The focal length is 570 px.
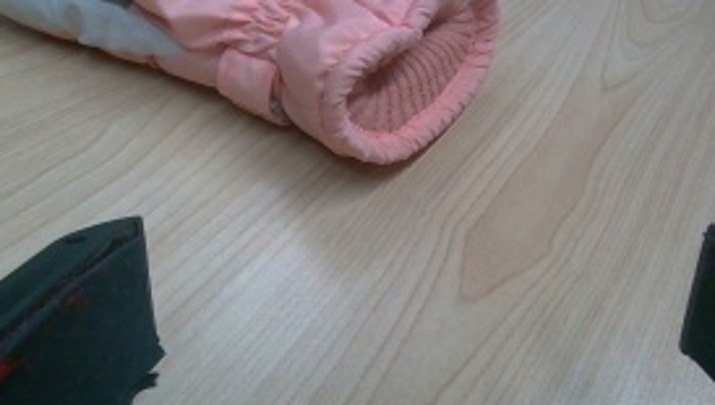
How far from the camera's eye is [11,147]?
0.600ft

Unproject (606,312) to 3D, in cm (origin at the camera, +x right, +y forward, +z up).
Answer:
(6.7, 15.1, -3.0)

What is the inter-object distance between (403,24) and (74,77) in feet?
0.418

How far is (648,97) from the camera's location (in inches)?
8.98

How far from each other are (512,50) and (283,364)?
0.176 metres

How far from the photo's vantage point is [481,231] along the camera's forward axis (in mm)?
169

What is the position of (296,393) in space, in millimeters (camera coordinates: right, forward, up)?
(-14, 129, -44)

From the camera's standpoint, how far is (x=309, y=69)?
0.157 m

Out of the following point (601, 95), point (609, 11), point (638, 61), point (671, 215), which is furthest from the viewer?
point (609, 11)

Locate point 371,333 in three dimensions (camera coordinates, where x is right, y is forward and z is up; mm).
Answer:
(4, 141, -33)

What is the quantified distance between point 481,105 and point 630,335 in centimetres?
10.3

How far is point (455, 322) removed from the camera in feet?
0.477

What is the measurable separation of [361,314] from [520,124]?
10.5 cm

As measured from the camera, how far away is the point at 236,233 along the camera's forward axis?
162mm

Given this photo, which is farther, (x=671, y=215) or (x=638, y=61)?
(x=638, y=61)

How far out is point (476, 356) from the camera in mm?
139

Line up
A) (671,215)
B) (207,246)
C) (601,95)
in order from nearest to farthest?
(207,246)
(671,215)
(601,95)

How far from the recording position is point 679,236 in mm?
173

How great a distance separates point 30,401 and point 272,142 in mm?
138

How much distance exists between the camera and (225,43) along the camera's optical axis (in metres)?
0.186

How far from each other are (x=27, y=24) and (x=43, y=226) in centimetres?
10.7

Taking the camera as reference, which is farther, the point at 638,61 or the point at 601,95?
the point at 638,61

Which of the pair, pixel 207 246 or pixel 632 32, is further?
pixel 632 32
